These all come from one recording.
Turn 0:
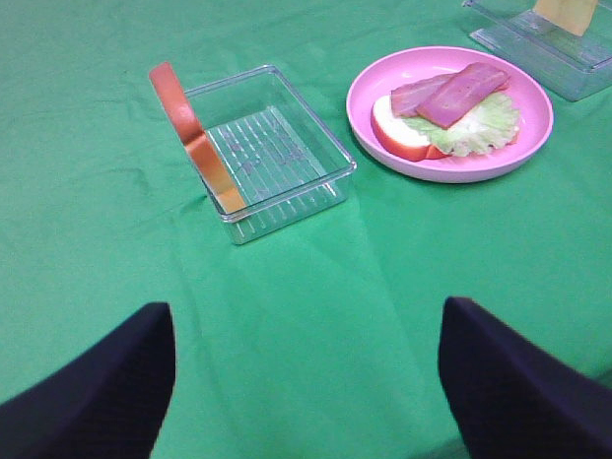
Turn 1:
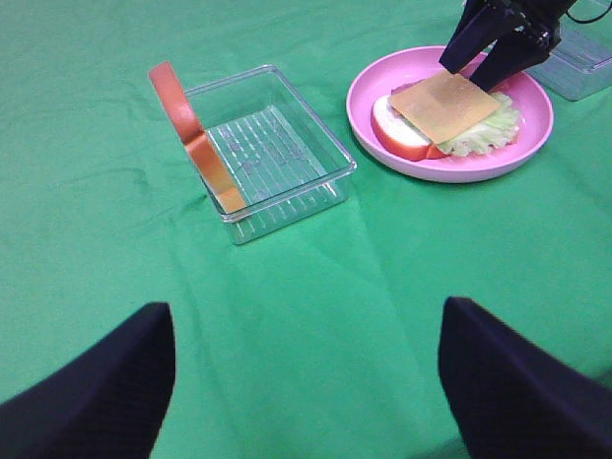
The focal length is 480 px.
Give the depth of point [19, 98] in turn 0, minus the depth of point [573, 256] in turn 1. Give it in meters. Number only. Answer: 0.187
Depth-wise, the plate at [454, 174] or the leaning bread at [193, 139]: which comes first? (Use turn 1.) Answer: leaning bread
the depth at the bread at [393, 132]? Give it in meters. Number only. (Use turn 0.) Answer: 0.497
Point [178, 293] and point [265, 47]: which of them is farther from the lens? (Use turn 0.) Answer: point [265, 47]
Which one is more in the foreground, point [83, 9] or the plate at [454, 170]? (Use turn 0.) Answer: plate at [454, 170]
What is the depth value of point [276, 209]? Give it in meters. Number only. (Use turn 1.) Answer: 0.439
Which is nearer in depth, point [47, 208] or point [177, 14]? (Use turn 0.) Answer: point [47, 208]
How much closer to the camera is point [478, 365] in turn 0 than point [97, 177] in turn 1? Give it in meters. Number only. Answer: 0.412
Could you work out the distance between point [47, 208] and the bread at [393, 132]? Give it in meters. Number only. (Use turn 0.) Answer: 0.357
